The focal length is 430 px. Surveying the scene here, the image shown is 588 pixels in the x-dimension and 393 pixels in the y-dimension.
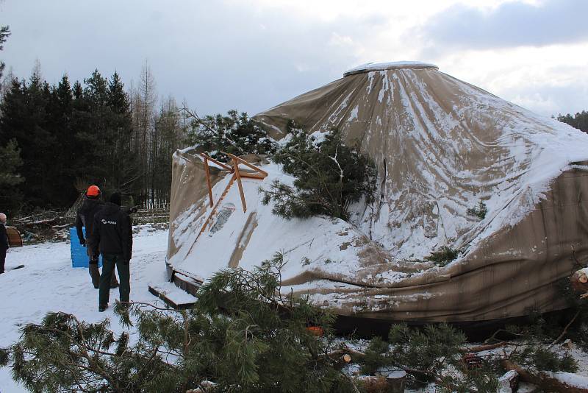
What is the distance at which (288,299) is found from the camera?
117 inches

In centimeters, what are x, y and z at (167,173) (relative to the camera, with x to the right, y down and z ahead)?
(-813, -149, 2756)

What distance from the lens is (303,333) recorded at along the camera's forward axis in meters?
2.49

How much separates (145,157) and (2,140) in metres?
9.67

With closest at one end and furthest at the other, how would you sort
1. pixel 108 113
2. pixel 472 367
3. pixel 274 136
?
1. pixel 472 367
2. pixel 274 136
3. pixel 108 113

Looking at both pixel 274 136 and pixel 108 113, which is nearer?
pixel 274 136

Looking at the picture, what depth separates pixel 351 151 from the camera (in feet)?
17.4

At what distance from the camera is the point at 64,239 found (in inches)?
515

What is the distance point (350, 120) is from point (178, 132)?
1108 inches

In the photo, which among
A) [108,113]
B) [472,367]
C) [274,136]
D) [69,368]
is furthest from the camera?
[108,113]

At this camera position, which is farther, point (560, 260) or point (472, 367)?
point (560, 260)

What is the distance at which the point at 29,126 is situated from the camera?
1931 centimetres

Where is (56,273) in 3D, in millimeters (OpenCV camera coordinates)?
(-4255, 1375, 7645)

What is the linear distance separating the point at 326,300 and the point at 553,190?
226cm

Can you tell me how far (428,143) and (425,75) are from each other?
136cm

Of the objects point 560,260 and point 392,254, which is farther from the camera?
point 392,254

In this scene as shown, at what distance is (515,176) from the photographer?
13.9 ft

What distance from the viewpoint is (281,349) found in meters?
2.25

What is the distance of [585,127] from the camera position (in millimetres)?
28422

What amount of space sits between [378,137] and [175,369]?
158 inches

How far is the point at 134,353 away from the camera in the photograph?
8.21 ft

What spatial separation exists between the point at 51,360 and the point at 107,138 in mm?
21342

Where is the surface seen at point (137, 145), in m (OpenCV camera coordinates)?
(-11.12, -3.62, 30.28)
